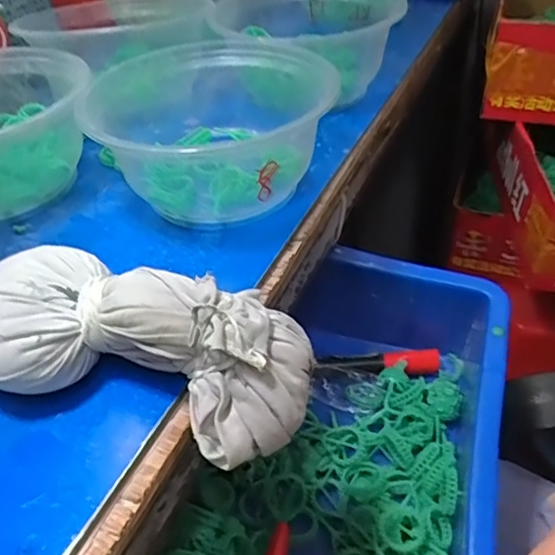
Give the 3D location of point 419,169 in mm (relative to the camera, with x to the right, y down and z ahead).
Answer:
(225, -172, 894)

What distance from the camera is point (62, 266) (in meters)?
0.227

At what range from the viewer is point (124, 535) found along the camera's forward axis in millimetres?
189

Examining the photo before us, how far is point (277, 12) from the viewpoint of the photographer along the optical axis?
0.449 m

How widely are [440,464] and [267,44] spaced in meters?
0.265

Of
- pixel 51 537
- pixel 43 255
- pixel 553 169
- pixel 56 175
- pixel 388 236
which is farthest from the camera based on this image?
pixel 388 236

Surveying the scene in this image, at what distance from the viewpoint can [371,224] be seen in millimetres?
1032

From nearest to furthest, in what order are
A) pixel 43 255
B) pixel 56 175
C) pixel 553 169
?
1. pixel 43 255
2. pixel 56 175
3. pixel 553 169

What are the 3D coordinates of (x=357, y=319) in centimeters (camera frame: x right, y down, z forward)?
(5.8, 3.1, 41.1)

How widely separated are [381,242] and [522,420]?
2.306ft

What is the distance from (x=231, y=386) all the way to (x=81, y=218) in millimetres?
166

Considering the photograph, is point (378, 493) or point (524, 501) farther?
point (524, 501)

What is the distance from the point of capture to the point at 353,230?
1046mm

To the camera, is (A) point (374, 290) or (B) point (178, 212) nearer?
(B) point (178, 212)

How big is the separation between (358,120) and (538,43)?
0.268 meters

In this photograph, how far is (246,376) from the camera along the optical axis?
0.678 ft

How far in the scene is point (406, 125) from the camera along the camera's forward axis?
2.606 feet

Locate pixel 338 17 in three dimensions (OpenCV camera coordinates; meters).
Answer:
(0.047, -0.201, 0.435)

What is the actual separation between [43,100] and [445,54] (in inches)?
17.40

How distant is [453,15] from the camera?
1.889ft

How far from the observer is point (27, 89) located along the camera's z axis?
1.206ft

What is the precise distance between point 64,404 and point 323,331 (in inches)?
9.27

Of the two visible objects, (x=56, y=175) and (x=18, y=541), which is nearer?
(x=18, y=541)
